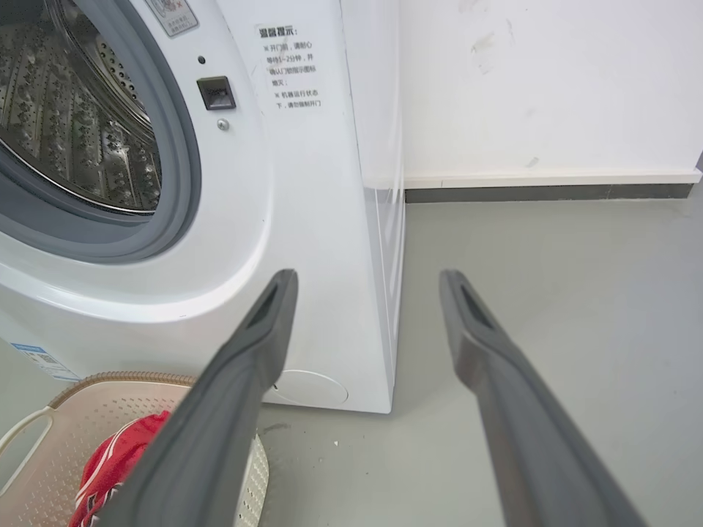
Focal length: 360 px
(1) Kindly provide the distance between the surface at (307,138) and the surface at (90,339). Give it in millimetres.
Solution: 470 mm
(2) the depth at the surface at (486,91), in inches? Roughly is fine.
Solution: 30 in
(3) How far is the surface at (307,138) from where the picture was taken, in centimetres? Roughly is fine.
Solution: 25 cm
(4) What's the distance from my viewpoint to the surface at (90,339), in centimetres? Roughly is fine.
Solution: 51 cm
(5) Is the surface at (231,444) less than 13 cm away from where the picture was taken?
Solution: yes
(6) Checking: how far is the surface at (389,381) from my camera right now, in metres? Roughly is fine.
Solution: 0.49 m
